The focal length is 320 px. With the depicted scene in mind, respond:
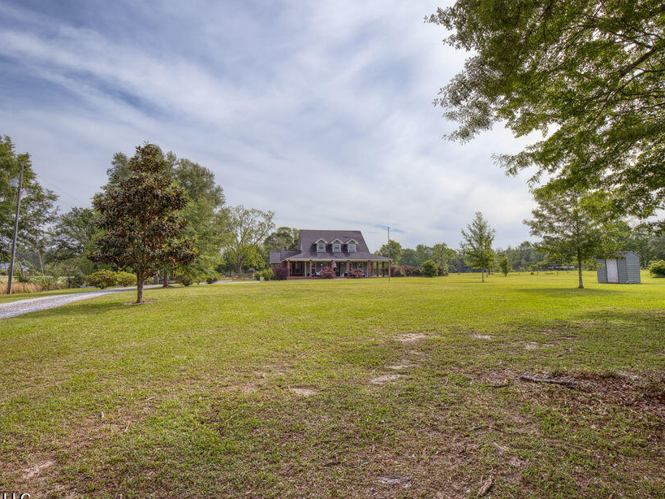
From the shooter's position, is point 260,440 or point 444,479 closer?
point 444,479

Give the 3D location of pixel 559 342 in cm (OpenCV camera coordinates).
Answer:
(420, 173, 595)

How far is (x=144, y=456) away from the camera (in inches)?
101

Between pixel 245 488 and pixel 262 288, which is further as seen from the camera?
pixel 262 288

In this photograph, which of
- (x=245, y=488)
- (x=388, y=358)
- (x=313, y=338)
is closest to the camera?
(x=245, y=488)

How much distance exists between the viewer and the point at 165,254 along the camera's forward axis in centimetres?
1267

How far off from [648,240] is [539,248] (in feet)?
220

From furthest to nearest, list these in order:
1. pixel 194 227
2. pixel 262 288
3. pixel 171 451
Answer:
pixel 194 227, pixel 262 288, pixel 171 451

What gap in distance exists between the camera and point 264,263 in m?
56.3

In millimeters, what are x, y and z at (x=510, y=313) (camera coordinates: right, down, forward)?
(5336, 1926, 9636)

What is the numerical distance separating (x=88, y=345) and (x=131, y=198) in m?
7.64

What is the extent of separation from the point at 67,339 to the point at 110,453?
5.54 metres

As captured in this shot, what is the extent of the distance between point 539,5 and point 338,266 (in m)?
38.7

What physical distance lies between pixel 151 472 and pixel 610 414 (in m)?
4.12

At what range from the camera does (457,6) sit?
21.1 ft

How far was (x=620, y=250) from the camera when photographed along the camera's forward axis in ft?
74.0

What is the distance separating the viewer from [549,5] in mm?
5786

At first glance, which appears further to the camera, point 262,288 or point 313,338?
point 262,288

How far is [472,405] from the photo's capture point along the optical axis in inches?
133

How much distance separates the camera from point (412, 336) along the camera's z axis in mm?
6669

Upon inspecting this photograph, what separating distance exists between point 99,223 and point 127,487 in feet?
40.7

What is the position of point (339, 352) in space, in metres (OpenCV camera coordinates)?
(0.11, 1.79, 5.52)

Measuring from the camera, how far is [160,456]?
2558 mm
